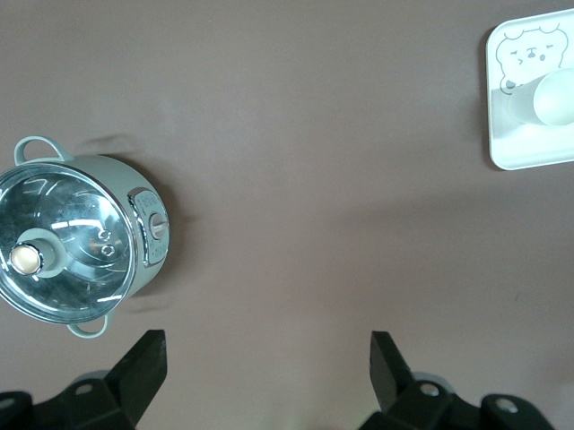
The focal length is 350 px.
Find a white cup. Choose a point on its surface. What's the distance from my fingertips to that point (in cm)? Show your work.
Where the fingertips would meet: pixel (268, 350), depth ≈ 16.4 cm
White cup: pixel (543, 102), depth ≈ 46.1 cm
Forward = object depth − fingertip depth = 46.1 − 16.4 = 29.7 cm
Right of the fingertips ≈ 34.9 cm
Down from the fingertips ≈ -21.8 cm
Total distance = √(forward² + right² + down²) = √(29.7² + 34.9² + (-21.8)²) = 50.7 cm
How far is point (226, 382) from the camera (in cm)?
67.9
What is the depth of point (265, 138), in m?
0.57
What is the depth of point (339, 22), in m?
0.53
